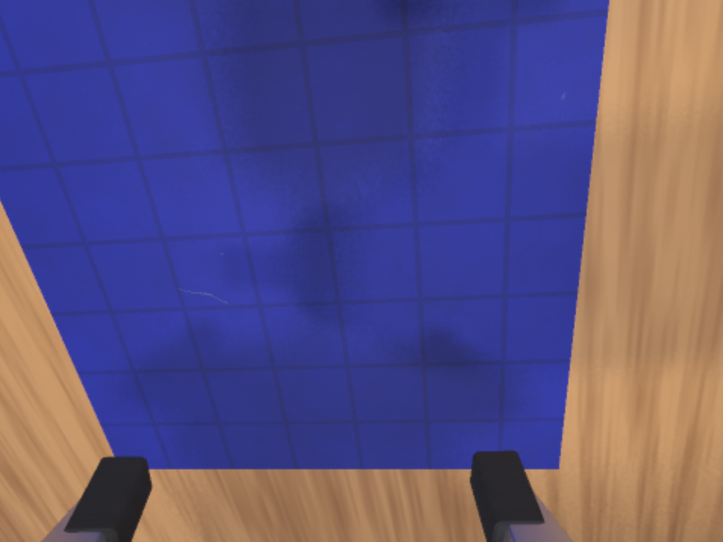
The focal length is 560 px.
Tell me the distance from the camera to the point at (476,208). Use centimetres.
That's 19.6 cm.
Is the point at (626,267) less than 8 cm out from the lens? True or false?
False.
distance from camera to the point at (453,371)? Use centimetres.
Approximately 23.2 cm.
What's the depth of the point at (273,239) in this frame? Use centimetres.
20.8 cm from the camera.
How far is the point at (453,371) from the point at (476,208)? Use centimetres.
About 7.3 cm.
From where this photo was taken, how far away is the point at (435,295)? Use centimetres.
It's roughly 21.5 cm from the lens.
does the point at (496,262) sit further than 10 cm away from the lens
True or false?
True.
I want to know how far the point at (467,409) is from the camera. Use centimetres.
24.2 cm, roughly.
